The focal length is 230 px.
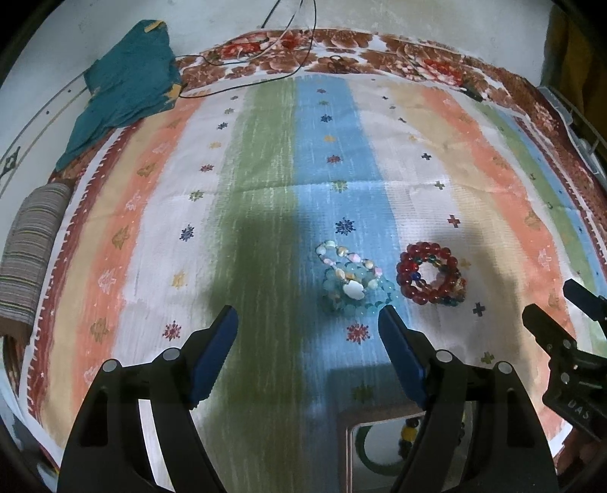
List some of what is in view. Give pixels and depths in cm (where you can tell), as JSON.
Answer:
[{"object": "pale beads", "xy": [351, 281], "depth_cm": 22.4}, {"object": "red beads", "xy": [431, 275], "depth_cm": 22.4}, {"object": "tray", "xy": [347, 448], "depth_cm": 10.9}, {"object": "striped cloth", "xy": [266, 182], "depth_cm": 29.1}, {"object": "teal garment", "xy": [125, 87]}]

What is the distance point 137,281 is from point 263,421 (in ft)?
0.70

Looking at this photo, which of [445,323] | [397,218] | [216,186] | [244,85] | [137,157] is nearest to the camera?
[445,323]

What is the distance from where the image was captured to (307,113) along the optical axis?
37.1cm

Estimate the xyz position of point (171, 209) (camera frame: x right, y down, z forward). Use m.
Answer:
(-0.184, -0.054, 0.273)

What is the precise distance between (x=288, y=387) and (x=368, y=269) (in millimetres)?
138

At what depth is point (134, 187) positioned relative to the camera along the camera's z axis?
0.30 m

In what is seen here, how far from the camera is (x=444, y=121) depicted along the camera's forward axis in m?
0.37

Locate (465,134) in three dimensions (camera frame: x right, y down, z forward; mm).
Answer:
(323, -237, 352)

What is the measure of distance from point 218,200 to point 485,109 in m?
0.73

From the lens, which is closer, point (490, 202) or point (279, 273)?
point (279, 273)

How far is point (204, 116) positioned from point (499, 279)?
1.882ft

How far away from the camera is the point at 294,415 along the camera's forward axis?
0.16 metres

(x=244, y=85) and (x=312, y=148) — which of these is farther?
(x=244, y=85)

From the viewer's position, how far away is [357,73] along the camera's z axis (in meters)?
0.48

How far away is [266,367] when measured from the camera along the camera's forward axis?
0.608ft

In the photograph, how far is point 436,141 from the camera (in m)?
0.33

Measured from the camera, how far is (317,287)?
225 millimetres
